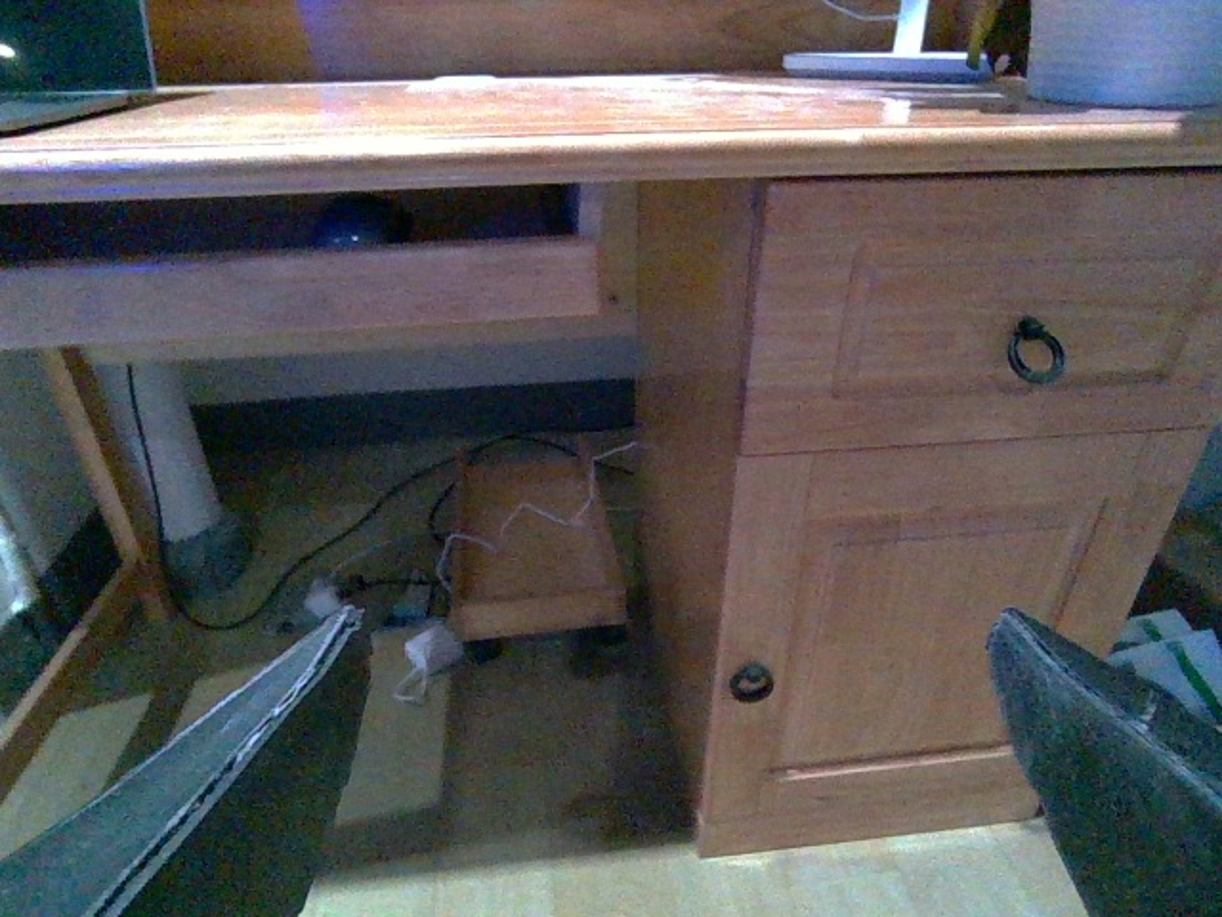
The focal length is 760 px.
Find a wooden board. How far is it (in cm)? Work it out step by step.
Position in the image: (548, 577)
Edges: (454, 554), (610, 538)
Span in the image = sqrt((610 - 454)^2 + (554 - 538)^2) = 157 px
Actual span ≈ 21.7 cm
Depth = focal length * actual span / span in the image = 760 * 21.7 / 157 = 105.0 cm
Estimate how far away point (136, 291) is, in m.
0.418
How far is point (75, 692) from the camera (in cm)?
103.4
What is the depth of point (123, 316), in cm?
42.0
